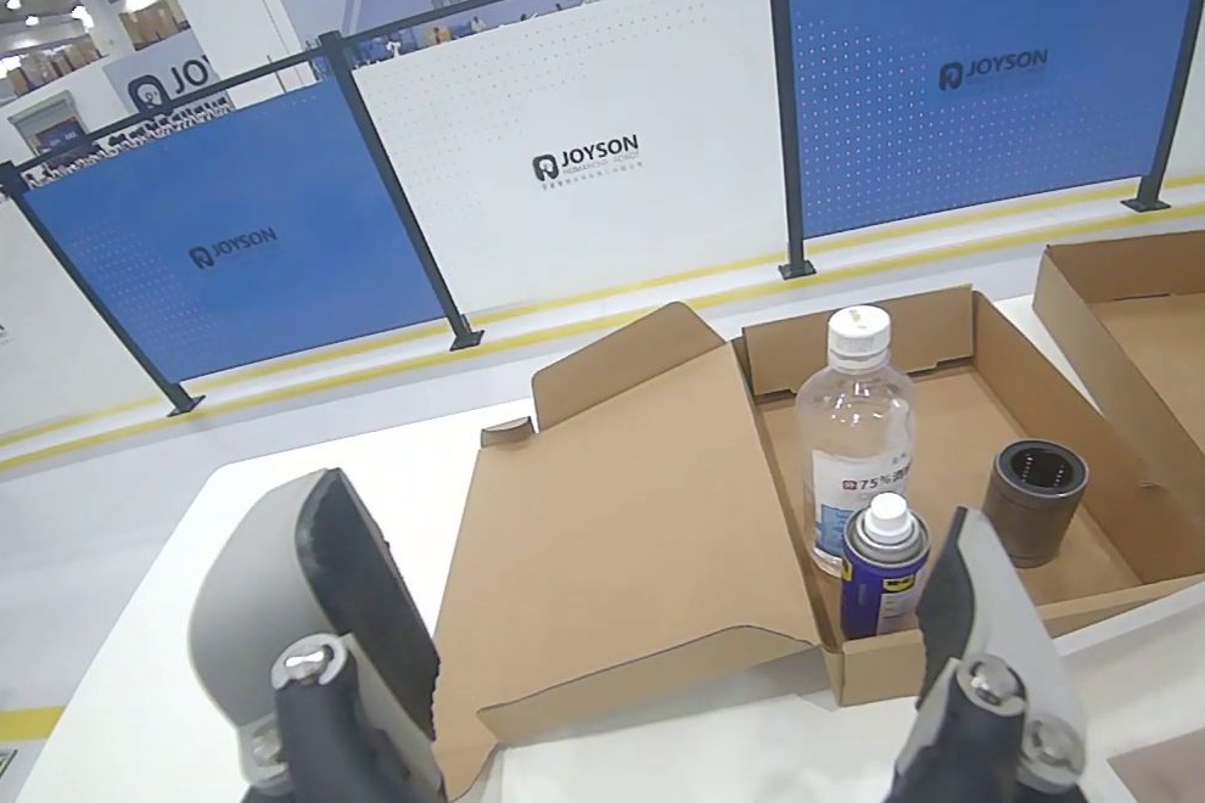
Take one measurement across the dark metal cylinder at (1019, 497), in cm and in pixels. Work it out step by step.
True span ~ 5.0 cm
Edges: (988, 485), (1071, 518)
Apparent span = sqrt((1071 - 988)**2 + (518 - 485)**2) = 89 px
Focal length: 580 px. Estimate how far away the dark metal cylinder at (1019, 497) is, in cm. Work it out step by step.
Distance = focal length * true span / apparent span = 580 * 5.0 / 89 = 32.6 cm
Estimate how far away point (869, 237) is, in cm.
243.4
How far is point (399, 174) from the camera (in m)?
2.143
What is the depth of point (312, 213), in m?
2.192
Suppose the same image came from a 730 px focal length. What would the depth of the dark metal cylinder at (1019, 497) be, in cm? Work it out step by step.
Distance = focal length * true span / apparent span = 730 * 5.0 / 89 = 41.0 cm
